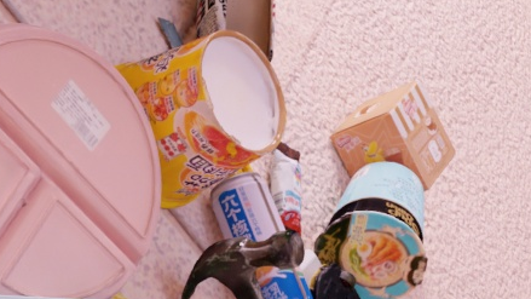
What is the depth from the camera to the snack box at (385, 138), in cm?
119.8
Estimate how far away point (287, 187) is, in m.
1.070
